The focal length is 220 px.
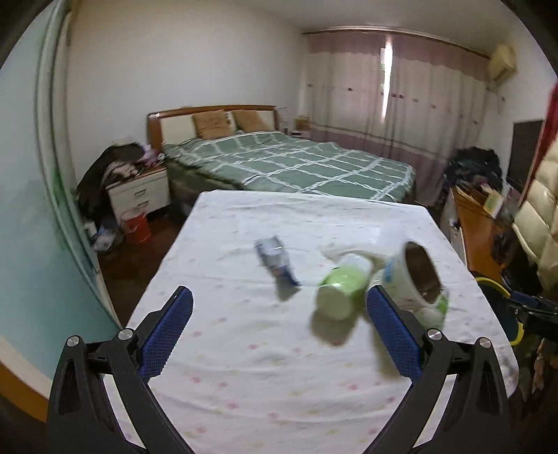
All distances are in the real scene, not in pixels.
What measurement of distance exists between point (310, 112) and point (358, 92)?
908 mm

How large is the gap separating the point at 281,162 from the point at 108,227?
1.590 metres

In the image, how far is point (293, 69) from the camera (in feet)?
9.250

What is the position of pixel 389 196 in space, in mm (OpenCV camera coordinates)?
(629, -190, 1075)

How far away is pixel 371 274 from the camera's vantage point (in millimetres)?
275

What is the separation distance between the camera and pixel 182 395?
15.9cm

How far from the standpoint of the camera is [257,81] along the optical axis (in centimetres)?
248.9

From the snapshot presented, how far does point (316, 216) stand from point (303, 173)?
970 mm

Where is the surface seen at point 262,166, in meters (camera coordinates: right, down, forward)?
(-0.103, -0.459, 1.491)

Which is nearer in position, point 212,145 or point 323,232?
point 323,232

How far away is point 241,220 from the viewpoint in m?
0.465

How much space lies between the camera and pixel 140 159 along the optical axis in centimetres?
152.4

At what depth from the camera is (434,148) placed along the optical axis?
217.8 cm

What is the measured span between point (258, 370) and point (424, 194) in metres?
3.155

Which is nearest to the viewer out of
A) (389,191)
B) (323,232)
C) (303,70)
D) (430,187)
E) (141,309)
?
(141,309)

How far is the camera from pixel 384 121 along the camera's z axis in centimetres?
250.7

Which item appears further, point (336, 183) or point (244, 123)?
point (244, 123)

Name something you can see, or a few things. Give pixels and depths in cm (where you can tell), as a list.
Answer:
- green checked cover [296,164]: 157.4 cm
- crumpled blue-and-silver wrapper [276,258]: 33.8 cm
- red bucket [138,227]: 146.1 cm
- white nightstand [140,192]: 156.8 cm
- cream jacket [537,224]
- wooden desk [478,224]
